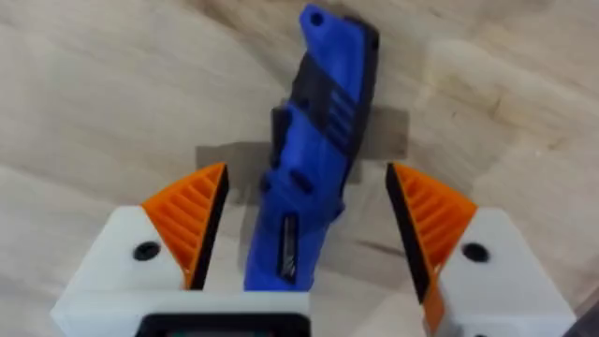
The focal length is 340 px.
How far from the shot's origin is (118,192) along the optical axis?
231mm

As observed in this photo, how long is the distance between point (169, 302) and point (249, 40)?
0.14m

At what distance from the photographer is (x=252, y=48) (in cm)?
20.2

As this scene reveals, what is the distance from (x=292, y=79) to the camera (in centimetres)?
20.9

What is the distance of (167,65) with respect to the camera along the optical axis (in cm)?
20.3

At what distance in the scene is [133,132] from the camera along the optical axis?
21.6 centimetres

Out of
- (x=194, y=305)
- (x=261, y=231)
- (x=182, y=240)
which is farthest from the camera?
(x=261, y=231)

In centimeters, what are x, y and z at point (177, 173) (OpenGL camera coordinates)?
(-8.4, -0.7, -22.8)

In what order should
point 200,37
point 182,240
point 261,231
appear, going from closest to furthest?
point 182,240 < point 200,37 < point 261,231

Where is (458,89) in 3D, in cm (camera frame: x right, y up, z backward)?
(9.8, 4.7, -21.7)

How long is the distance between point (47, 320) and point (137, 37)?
0.761ft

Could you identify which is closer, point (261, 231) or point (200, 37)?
point (200, 37)

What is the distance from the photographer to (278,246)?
0.22 metres

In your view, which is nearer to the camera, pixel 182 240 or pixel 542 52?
pixel 182 240

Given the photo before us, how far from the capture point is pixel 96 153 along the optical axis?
0.22 meters

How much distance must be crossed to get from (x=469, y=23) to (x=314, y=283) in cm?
20.8

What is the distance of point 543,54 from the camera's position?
21.1cm

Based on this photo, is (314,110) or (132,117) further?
(132,117)

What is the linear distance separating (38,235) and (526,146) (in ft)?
1.13

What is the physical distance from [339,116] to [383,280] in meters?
0.15

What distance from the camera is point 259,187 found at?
0.769 ft

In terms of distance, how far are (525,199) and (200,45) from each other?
0.24 metres

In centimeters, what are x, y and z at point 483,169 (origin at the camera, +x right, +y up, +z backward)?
(12.5, -0.4, -23.8)
